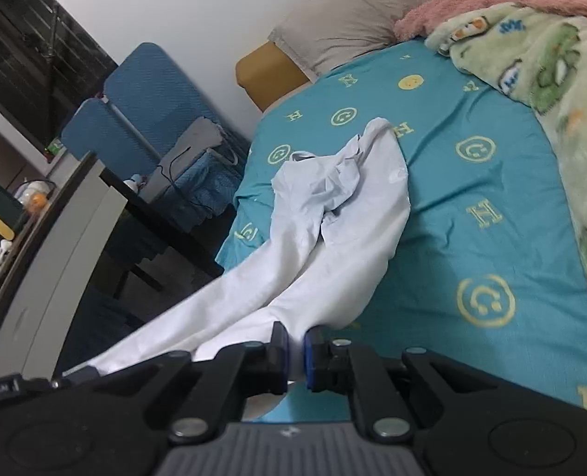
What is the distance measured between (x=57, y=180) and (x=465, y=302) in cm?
211.0

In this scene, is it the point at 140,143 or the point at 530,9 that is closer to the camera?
the point at 530,9

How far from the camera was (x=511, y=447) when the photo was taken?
0.146ft

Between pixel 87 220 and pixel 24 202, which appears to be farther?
pixel 24 202

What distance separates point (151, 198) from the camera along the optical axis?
126.9cm

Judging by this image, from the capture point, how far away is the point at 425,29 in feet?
2.638

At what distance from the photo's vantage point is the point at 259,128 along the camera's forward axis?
3.736 feet

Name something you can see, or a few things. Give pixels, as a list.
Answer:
- garment (347, 237)

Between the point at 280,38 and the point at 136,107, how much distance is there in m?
0.743

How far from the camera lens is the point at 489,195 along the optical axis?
475 mm

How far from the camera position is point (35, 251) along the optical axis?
0.622 metres

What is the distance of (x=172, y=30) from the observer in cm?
119.1

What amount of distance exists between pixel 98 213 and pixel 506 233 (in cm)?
94.8

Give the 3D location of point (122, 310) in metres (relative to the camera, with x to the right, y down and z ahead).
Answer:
(-0.744, 0.310, 1.351)

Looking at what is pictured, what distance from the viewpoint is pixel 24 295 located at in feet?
1.861

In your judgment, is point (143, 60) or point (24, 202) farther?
point (143, 60)

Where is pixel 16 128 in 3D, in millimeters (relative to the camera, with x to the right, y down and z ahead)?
(-1706, -691, 1544)

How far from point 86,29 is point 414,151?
1498 millimetres
